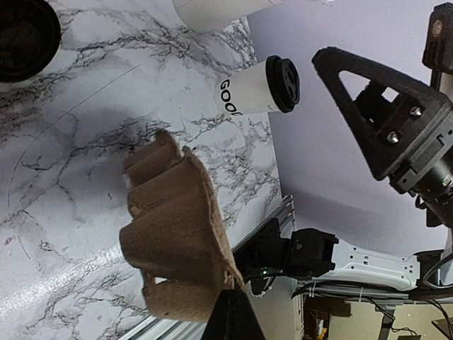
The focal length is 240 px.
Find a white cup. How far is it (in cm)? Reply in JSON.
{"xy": [265, 88], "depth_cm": 30.9}
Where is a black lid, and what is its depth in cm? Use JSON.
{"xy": [282, 74], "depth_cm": 29.9}
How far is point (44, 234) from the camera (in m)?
0.161
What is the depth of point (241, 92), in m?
0.339
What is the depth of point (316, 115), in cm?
54.1
